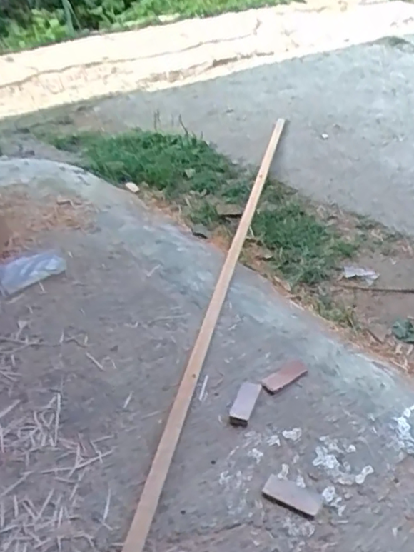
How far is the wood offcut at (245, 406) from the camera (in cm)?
83.9
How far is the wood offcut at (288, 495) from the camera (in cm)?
73.4
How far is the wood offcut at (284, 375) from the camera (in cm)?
88.4
